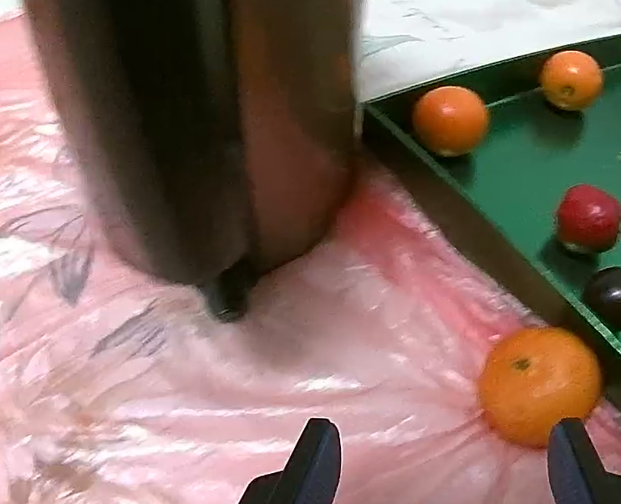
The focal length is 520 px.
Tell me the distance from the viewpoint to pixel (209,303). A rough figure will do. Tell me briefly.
Pixel (209,303) sits 22 centimetres from the camera.

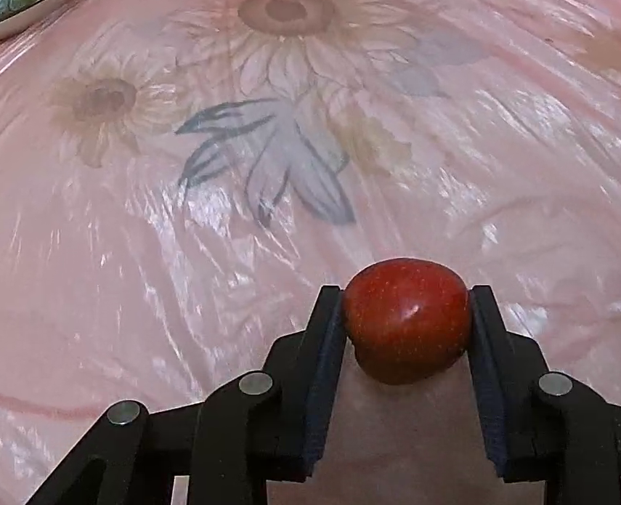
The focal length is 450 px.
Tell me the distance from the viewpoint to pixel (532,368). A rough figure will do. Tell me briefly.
Pixel (532,368) sits 8 centimetres from the camera.

